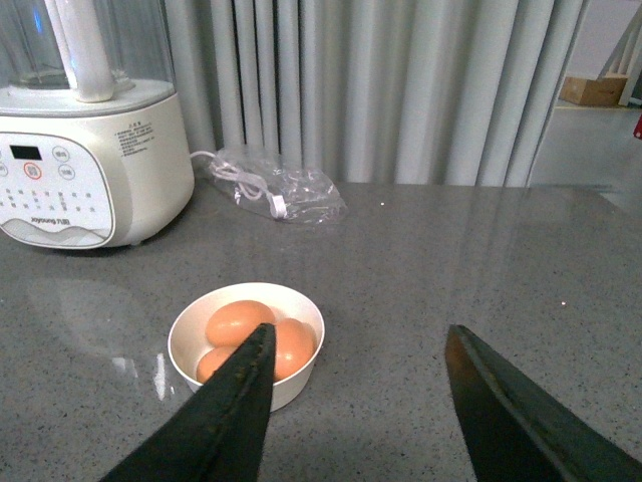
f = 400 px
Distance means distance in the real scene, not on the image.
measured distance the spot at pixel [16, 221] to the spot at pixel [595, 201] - 81.8 cm
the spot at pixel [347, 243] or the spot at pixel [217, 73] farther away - the spot at pixel [217, 73]
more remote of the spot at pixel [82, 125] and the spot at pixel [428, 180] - the spot at pixel [428, 180]
